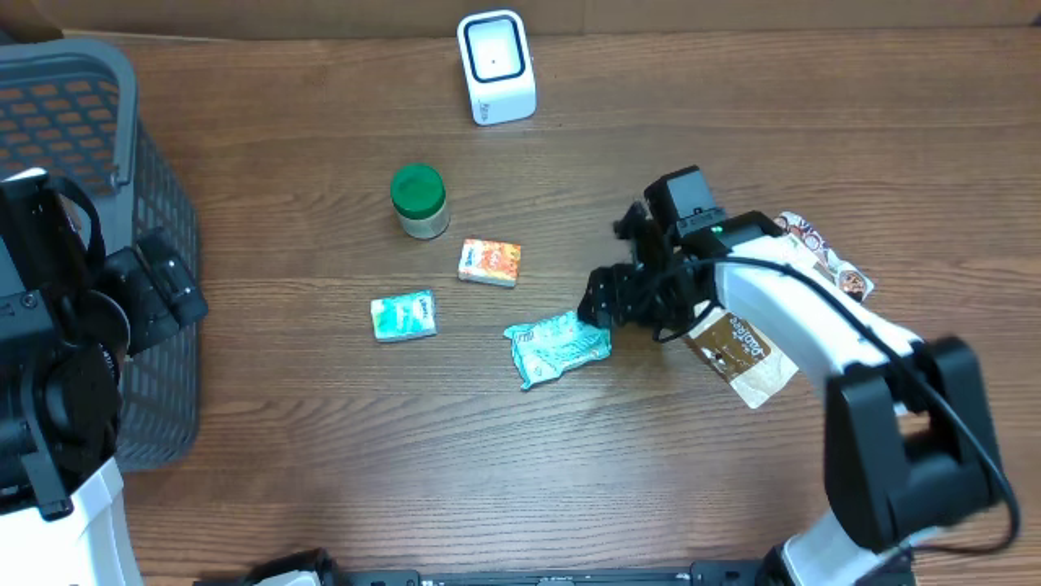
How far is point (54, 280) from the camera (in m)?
0.377
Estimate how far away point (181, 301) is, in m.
0.519
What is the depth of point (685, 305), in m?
0.748
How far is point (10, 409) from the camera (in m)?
0.311
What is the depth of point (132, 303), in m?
0.488
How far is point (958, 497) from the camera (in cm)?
45.9
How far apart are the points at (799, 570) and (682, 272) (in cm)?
28.5
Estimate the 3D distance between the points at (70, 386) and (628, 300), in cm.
55.3
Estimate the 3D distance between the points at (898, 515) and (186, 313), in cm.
48.7
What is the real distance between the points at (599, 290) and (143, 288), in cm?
45.4
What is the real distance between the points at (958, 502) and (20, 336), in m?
0.534
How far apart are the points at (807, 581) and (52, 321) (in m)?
0.611
